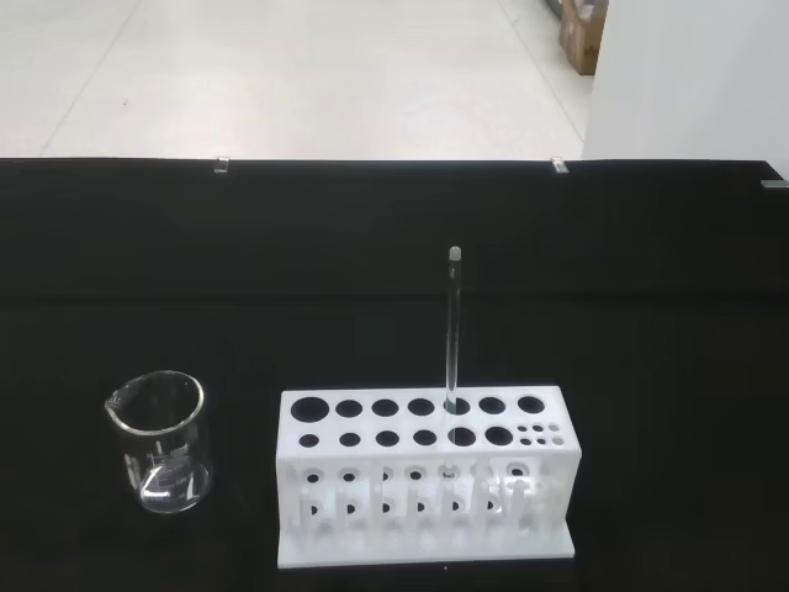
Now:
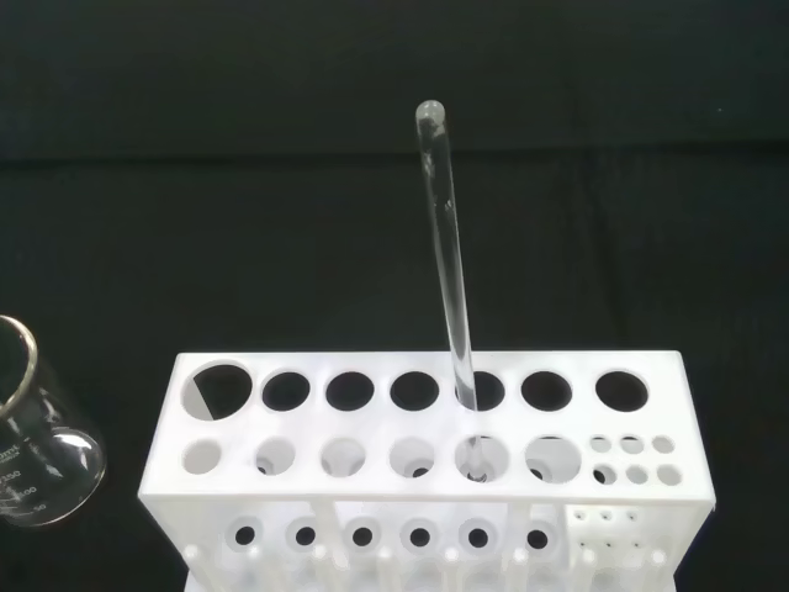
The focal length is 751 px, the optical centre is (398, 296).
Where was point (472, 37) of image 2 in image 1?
[416, 224]
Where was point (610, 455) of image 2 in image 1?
[528, 432]
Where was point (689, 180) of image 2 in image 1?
[560, 312]
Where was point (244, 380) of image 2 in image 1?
[323, 405]
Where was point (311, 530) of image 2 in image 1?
[352, 507]
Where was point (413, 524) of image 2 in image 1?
[414, 500]
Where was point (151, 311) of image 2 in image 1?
[226, 388]
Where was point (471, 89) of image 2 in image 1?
[419, 256]
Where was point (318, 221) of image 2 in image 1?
[330, 334]
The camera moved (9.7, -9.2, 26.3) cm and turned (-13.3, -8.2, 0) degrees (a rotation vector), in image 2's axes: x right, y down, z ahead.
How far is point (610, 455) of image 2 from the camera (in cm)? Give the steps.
Match in image 1: (528, 432)
Lens distortion: small
With the camera's turn undone = (528, 432) rotated by (13.3, 8.2, 0) degrees = (640, 258)
Shift in y = 258 - 455 = -197 px
Pixels from centre = 258 - 296 = -38 px
Depth = (focal length × move down - pixels from centre × move ahead) / shift = (751 × (-9.2) - (-38) × 26.3) / (-197) = (-6909.2 - (-999.4)) / (-197) = -5909.8 / (-197) = 30.0 cm
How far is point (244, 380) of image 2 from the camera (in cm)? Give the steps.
Match in image 1: (323, 405)
Lens distortion: small
With the camera's turn undone = (323, 405) rotated by (13.3, 8.2, 0) degrees = (431, 229)
Shift in x = 431 - 244 = 187 px
Pixels from centre = 431 - 398 = 33 px
Depth = (focal length × move right - pixels from centre × move ahead) / shift = (751 × 9.7 - 33 × 26.3) / 187 = (7284.7 - 867.9) / 187 = 6416.8 / 187 = 34.3 cm
